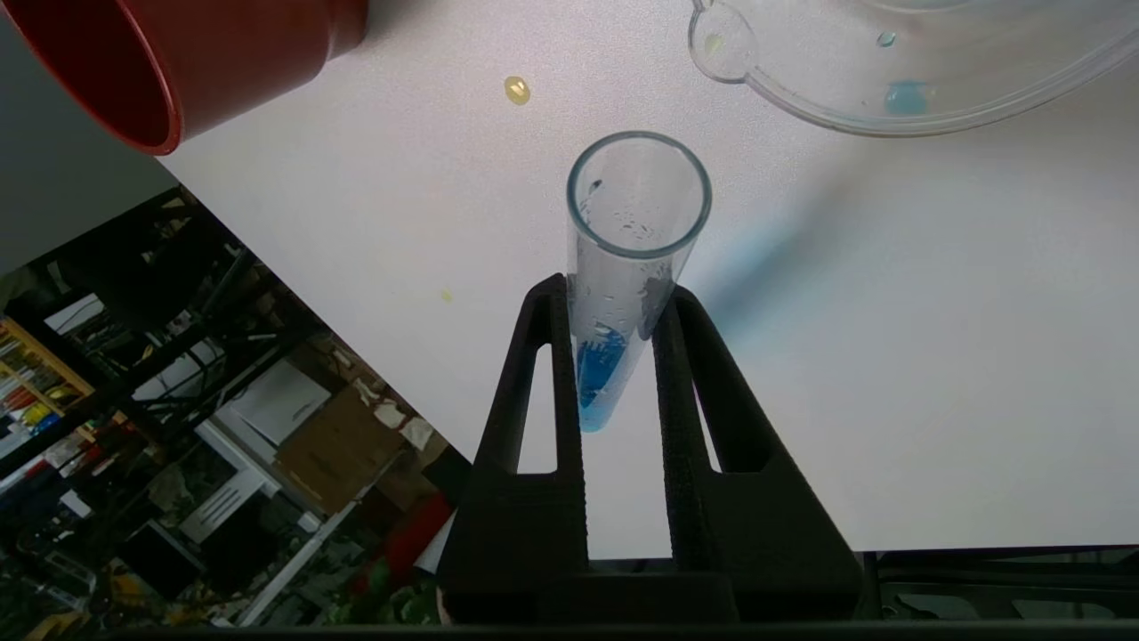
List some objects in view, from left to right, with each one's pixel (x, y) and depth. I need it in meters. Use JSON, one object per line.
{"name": "red cup", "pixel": [158, 75], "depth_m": 0.162}
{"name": "cardboard box", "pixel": [342, 448], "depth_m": 2.293}

